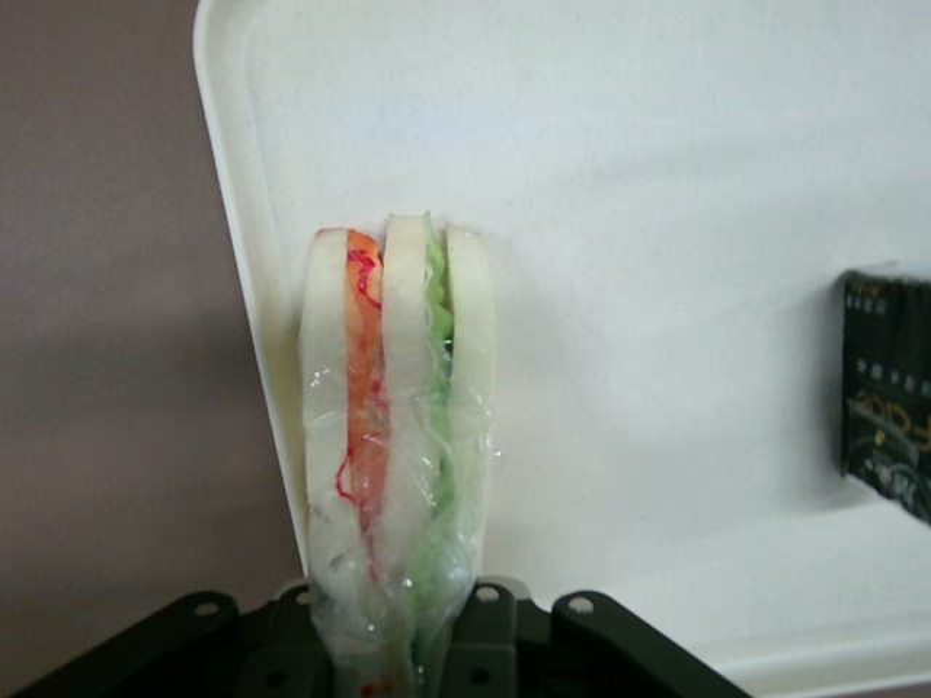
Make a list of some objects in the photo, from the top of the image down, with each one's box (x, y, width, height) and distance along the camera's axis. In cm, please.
white tray: [195, 0, 736, 695]; 17.6 cm
black box: [842, 272, 89, 252]; 16.3 cm

